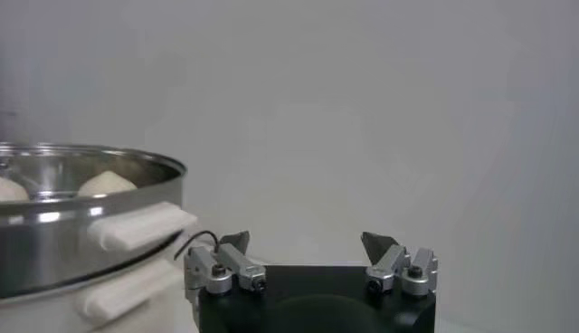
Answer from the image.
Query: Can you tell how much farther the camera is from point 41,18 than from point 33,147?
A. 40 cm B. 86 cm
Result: A
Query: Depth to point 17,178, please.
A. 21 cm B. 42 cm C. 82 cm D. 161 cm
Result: B
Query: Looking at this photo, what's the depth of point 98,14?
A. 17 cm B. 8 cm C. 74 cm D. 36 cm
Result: C
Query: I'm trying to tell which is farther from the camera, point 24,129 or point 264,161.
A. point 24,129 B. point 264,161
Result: A
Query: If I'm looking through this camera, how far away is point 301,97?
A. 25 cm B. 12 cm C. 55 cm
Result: C
